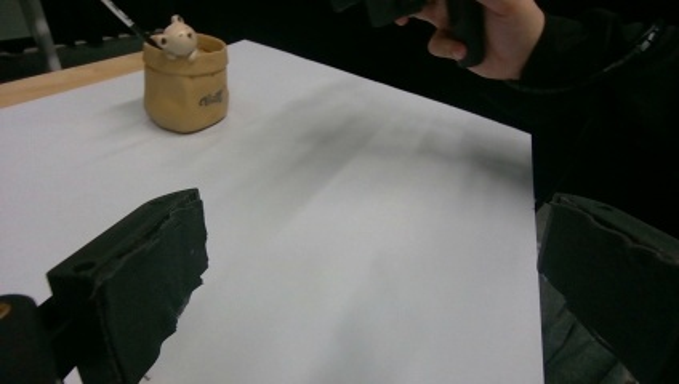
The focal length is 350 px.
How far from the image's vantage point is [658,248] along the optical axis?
0.064 meters

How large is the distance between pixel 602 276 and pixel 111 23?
8.554ft

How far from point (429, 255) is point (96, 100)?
382 mm

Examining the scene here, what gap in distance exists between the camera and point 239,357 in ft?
0.624

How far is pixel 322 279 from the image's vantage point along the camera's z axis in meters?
0.242

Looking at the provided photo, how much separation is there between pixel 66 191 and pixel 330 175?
0.216 metres

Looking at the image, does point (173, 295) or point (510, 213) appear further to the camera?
point (510, 213)

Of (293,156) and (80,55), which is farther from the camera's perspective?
(80,55)

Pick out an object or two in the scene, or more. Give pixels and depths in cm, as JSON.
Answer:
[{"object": "pen cup", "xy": [188, 82], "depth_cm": 32.3}]

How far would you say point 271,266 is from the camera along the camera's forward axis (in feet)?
0.798

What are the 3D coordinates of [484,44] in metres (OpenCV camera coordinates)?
(0.132, -0.135, 0.314)

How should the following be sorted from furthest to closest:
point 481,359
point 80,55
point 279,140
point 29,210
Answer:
point 80,55 > point 279,140 > point 29,210 > point 481,359

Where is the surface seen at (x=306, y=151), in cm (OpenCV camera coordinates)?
(-3.5, -4.4, 36.8)

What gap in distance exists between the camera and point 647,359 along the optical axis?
0.065 metres

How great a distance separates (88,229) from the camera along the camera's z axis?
0.785 ft

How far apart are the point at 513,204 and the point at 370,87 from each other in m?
0.293

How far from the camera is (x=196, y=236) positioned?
0.080 m

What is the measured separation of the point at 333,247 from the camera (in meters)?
0.268
